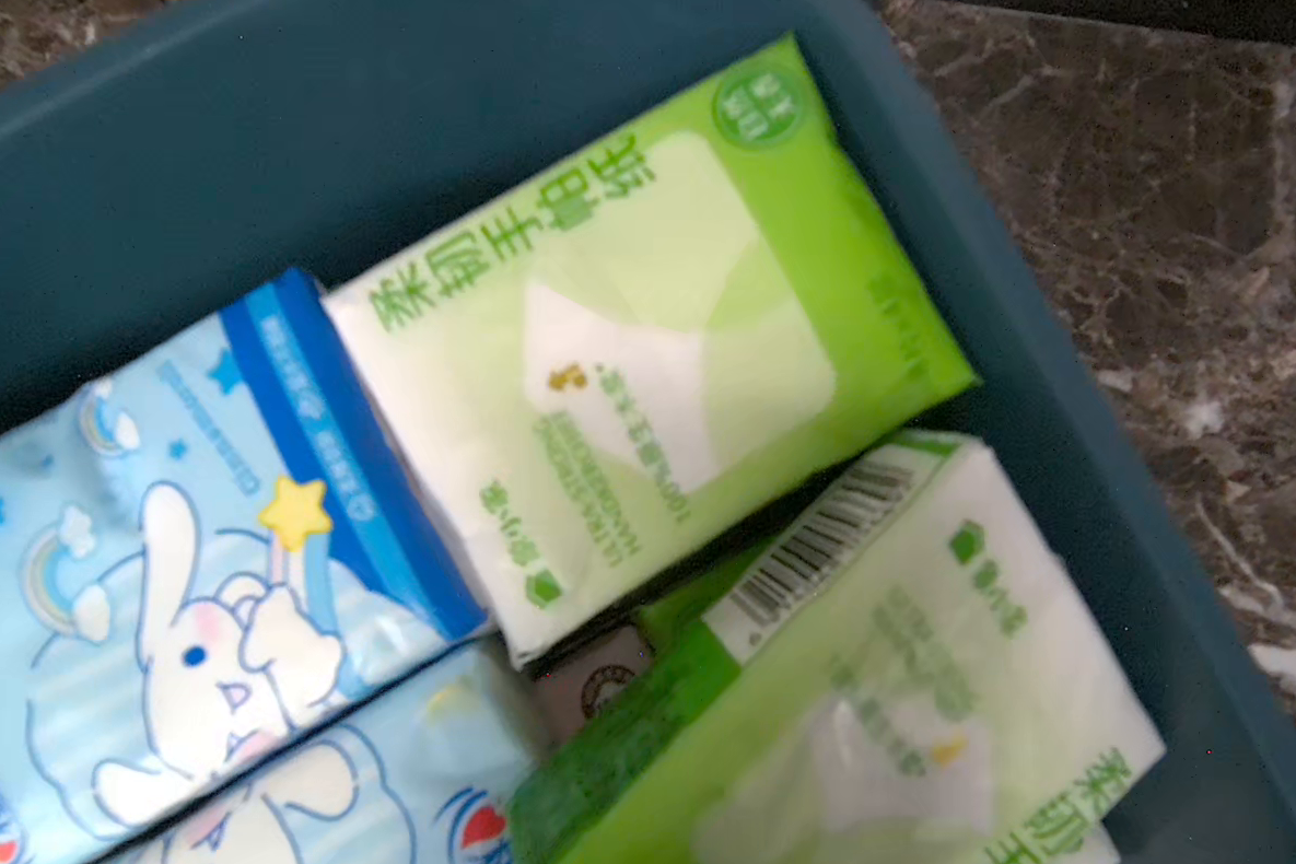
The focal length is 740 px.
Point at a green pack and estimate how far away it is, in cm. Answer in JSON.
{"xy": [663, 331], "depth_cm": 9.4}
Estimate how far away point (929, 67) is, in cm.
16.6
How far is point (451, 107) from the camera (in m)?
0.116
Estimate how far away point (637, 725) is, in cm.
9.1
